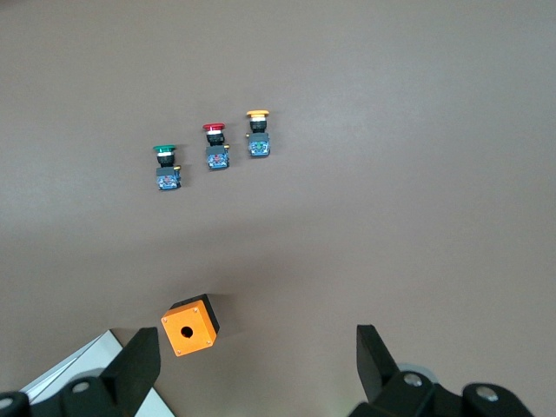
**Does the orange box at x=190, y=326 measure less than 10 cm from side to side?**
Yes

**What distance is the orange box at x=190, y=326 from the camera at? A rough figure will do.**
60 cm

